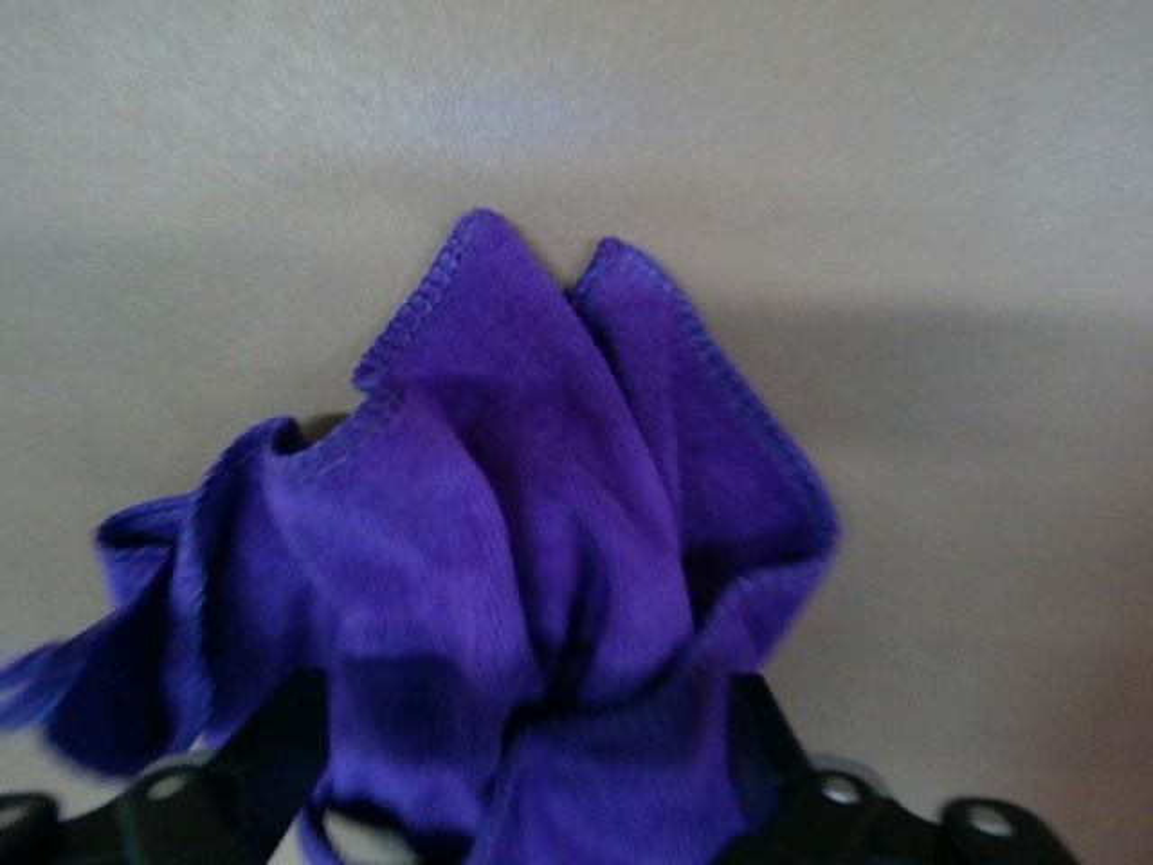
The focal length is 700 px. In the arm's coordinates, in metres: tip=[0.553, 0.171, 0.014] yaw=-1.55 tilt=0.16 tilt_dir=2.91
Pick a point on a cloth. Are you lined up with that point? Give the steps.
Cloth: pixel (559, 527)
Spot straight below the gripper: (535, 689)
Gap right in the image ≈ 0.007 m
Gap up in the image ≈ 0.045 m
Image right, in the arm's axes = (cos(yaw), sin(yaw)) = (cos(-1.55), sin(-1.55)) = (0.021, -1.000)
Image up, in the arm's axes = (-sin(yaw), cos(yaw)) = (1.000, 0.021)
Move = gap right × image right + gap up × image up = 0.007 × (0.021, -1.000) + 0.045 × (1.000, 0.021) = (0.045, -0.006) m
New position = tip + move = (0.553, 0.171) + (0.045, -0.006) = (0.598, 0.165) m
Length of the move = √(0.045² + (-0.006)²) = 0.045 m
Lined up (within 0.02 m)? 0.045 ≥ 0.02, so no
